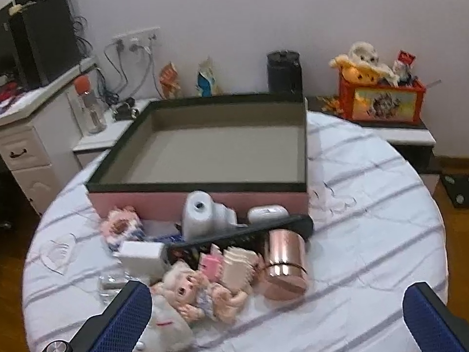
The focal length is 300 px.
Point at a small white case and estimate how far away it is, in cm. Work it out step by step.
Position in the image: (267, 213)
Edge pixels: (247, 216), (286, 209)
Apparent size = √((286 − 247)² + (216 − 209)²) = 40 px
Physical size ≈ 4.2 cm
Distance = focal length × physical size / apparent size = 300 × 4.2 / 40 = 31.5 cm
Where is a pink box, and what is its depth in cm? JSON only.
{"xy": [142, 204], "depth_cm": 34.6}
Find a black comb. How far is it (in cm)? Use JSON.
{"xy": [242, 239], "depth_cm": 29.2}
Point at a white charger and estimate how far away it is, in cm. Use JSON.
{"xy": [142, 253], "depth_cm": 28.2}
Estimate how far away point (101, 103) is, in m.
1.25
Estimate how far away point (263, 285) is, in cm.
26.5
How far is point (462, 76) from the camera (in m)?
1.18
